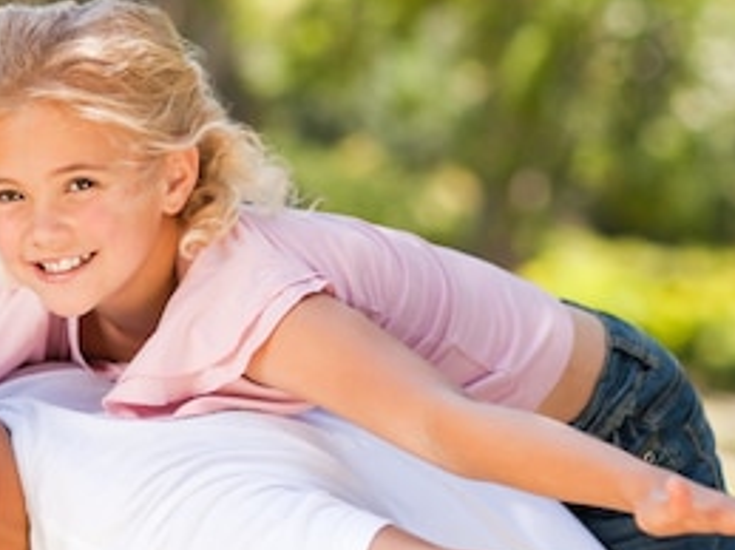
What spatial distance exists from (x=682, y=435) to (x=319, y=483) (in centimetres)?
89

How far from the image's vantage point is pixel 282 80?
91.6ft

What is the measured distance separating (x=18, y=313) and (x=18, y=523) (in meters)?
0.57

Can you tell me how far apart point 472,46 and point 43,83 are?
19.3m

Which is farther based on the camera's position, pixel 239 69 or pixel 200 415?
pixel 239 69

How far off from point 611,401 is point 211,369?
710mm

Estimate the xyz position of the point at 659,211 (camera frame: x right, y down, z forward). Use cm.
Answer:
(292, -64, 2647)

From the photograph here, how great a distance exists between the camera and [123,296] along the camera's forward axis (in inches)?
133

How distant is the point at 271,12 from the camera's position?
24456mm

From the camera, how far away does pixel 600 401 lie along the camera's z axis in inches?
140

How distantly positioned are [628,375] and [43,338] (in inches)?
31.1

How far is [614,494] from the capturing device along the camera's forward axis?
271 cm

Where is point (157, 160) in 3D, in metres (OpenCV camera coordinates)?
(-0.27, -0.15, 3.32)

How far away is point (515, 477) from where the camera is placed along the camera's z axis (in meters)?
2.88

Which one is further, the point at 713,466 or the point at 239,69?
the point at 239,69

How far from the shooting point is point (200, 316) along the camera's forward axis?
3146 millimetres

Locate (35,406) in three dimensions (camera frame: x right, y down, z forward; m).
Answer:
(-0.39, 0.16, 3.08)

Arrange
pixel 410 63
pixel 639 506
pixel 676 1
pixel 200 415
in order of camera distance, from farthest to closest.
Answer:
pixel 410 63, pixel 676 1, pixel 200 415, pixel 639 506

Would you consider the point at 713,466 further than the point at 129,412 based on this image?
Yes

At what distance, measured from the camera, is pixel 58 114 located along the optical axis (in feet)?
10.7

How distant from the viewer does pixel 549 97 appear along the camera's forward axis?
2274 cm

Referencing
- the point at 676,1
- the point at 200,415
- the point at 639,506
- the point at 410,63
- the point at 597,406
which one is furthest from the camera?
the point at 410,63

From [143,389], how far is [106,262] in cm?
25
